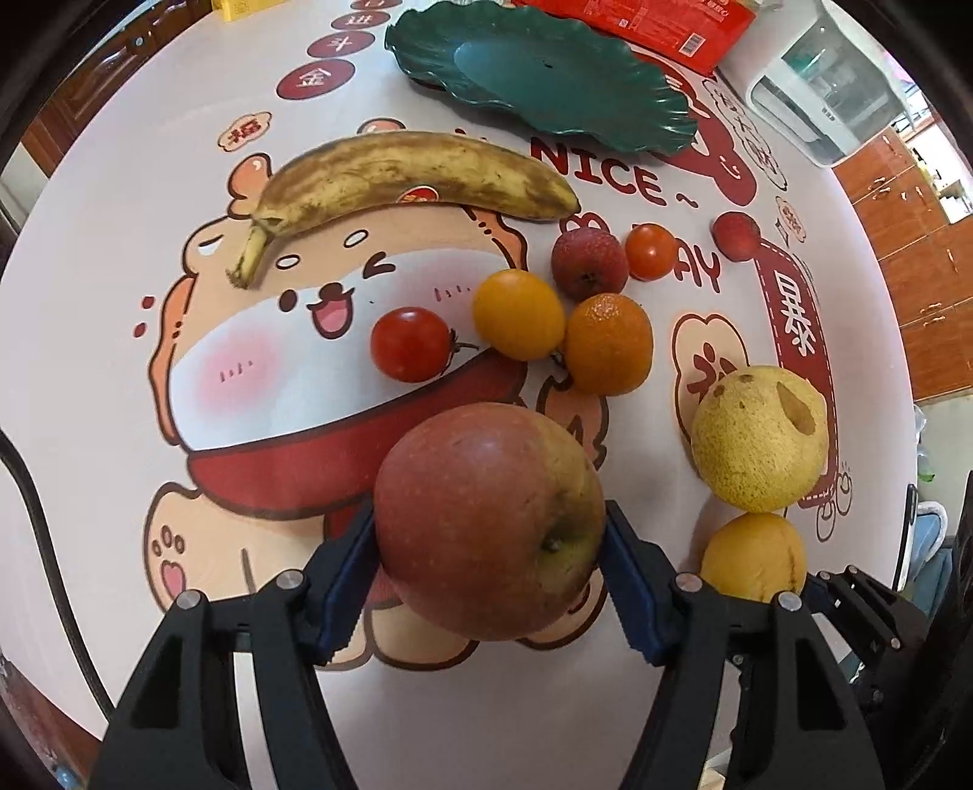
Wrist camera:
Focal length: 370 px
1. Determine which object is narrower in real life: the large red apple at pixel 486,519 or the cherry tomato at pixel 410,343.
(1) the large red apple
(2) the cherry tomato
(2) the cherry tomato
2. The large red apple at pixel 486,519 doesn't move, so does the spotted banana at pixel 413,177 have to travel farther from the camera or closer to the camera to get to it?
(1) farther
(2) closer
(2) closer
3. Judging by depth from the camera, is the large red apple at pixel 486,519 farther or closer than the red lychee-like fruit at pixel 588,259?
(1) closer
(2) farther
(1) closer
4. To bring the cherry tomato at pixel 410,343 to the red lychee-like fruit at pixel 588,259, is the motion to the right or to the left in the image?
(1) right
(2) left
(1) right
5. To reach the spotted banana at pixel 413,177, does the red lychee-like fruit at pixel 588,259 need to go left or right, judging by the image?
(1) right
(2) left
(2) left
